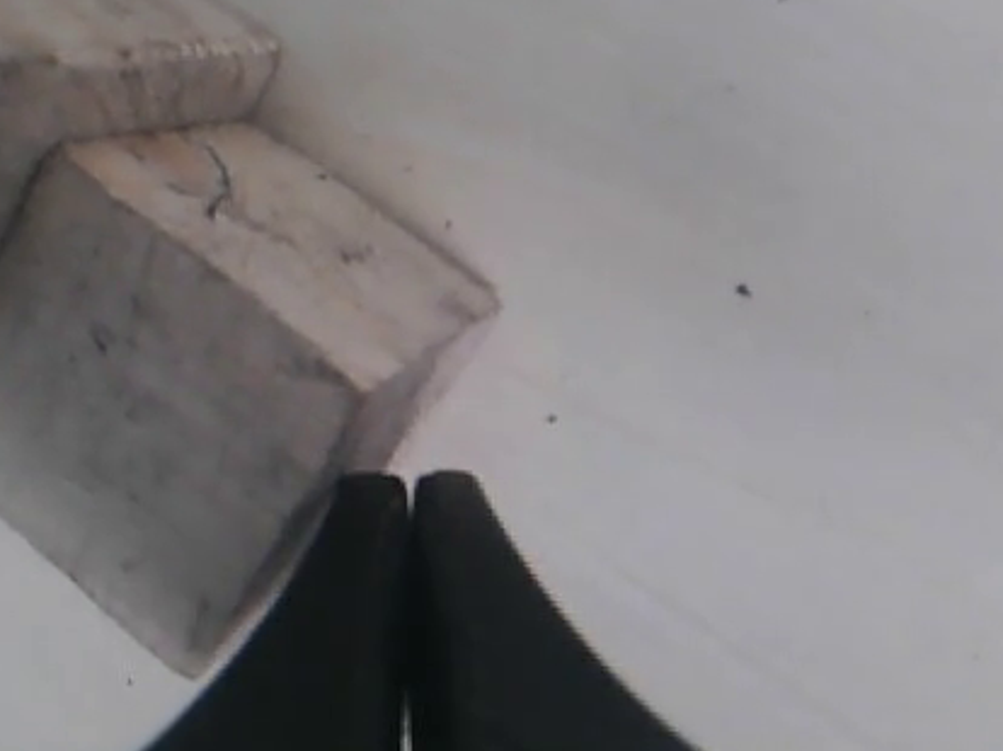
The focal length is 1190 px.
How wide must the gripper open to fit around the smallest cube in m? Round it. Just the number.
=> 0.04
